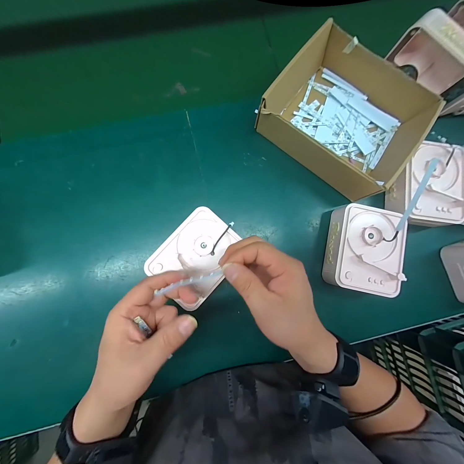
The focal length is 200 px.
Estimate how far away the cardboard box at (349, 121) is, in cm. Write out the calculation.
Edges: (283, 69), (409, 160)
Actual size ≈ 25.0 cm
Size in pixels = √((409 - 283)² + (160 - 69)²) = 155 px
Distance = focal length · actual size / size in pixels = 200 · 25.0 / 155 = 32.3 cm
